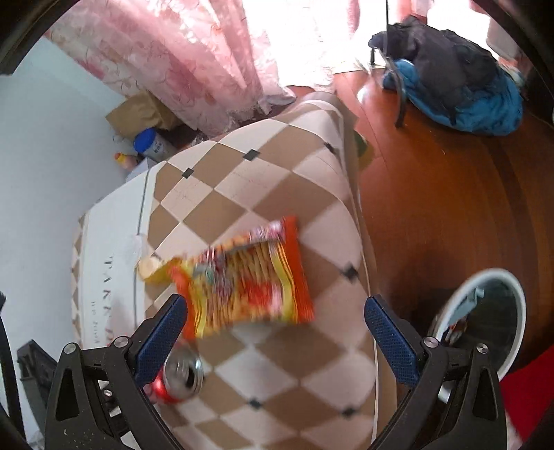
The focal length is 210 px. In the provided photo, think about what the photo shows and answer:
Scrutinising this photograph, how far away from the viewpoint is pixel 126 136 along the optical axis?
82.5 centimetres

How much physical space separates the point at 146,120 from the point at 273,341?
3.479ft

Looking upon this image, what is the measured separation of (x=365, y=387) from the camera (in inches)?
4.56

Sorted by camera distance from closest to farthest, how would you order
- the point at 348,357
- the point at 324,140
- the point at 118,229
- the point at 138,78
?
the point at 348,357 < the point at 324,140 < the point at 118,229 < the point at 138,78

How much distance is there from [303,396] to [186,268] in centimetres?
13.6

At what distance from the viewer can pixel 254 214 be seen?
0.17 metres

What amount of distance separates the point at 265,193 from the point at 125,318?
21.9 centimetres

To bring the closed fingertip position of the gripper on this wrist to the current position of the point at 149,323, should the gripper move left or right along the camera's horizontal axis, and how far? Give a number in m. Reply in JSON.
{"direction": "left", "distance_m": 0.056}

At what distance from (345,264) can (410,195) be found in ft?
1.79

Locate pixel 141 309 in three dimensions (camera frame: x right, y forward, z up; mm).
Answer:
(-144, 189, -80)

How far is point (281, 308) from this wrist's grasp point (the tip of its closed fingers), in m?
0.01

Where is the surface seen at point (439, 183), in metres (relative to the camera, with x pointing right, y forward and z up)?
(0.515, 0.507, 0.163)

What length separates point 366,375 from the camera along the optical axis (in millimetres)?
118

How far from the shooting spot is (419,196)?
0.53 m

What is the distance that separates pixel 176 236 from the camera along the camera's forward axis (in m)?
0.19

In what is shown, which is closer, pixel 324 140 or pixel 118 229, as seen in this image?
pixel 324 140

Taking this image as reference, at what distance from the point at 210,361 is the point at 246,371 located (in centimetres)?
3.4

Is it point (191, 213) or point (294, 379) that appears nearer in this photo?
point (294, 379)

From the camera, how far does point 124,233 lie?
228 mm

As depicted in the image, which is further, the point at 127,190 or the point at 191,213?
the point at 127,190

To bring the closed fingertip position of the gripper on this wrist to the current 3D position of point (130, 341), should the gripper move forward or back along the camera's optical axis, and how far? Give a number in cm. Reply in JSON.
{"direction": "back", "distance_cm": 6.7}

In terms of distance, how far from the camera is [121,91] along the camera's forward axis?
2.011 feet

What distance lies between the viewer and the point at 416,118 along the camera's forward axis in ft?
1.85

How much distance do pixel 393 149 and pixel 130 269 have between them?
2.426 feet

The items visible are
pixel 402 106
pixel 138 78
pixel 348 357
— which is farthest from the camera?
pixel 138 78

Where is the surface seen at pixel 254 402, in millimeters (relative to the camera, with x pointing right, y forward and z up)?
(-16, 132, -133)

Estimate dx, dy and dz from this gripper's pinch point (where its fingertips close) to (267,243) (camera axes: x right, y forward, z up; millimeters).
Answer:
(-6, 17, 32)
